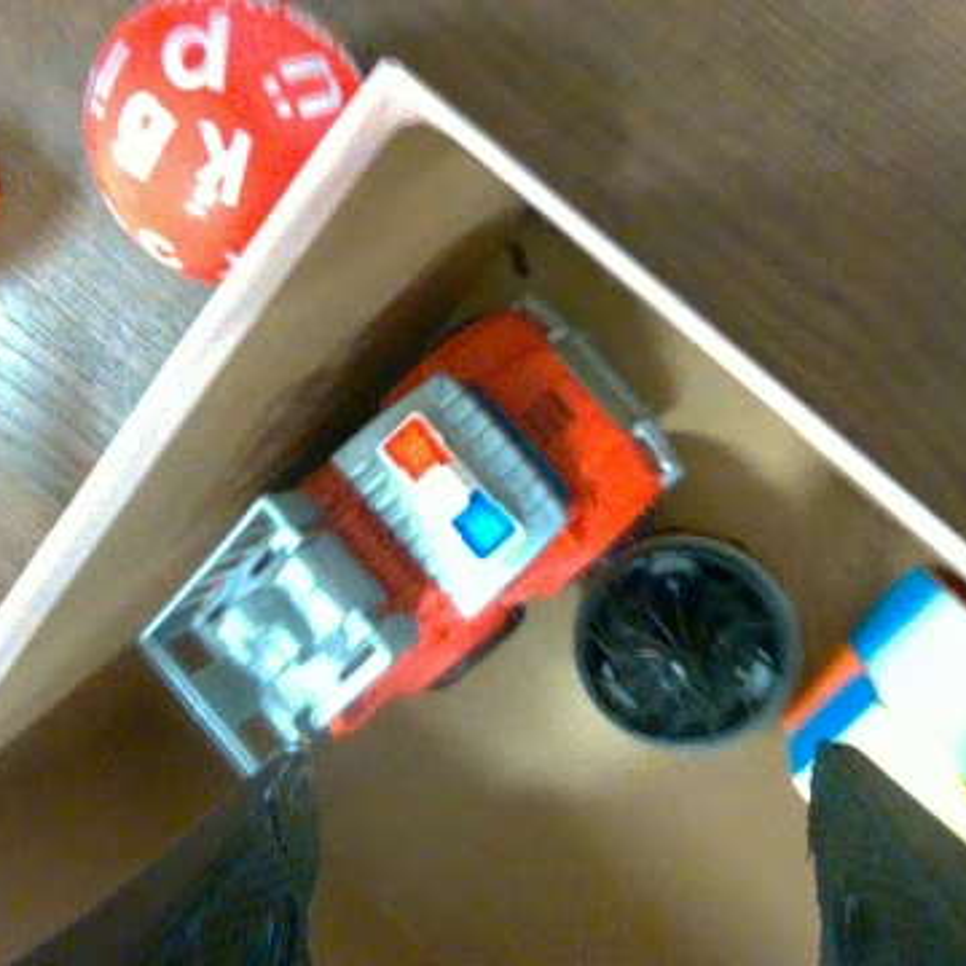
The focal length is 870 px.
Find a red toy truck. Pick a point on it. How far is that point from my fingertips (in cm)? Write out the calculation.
Where the fingertips would meet: pixel (537, 799), depth: about 9.5 cm
Red toy truck: pixel (371, 578), depth: about 16.4 cm
Ahead = object depth - fingertip depth = 16.4 - 9.5 = 6.9 cm
Right of the fingertips: about -3.1 cm
Down from the fingertips: about -1.6 cm
Distance = sqrt(ahead^2 + right^2 + down^2) = sqrt(6.9^2 + (-3.1)^2 + (-1.6)^2) = 7.7 cm
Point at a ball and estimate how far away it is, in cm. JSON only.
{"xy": [221, 81], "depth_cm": 17.3}
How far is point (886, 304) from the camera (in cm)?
20.9
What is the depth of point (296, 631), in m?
0.158
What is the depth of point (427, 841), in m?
0.249
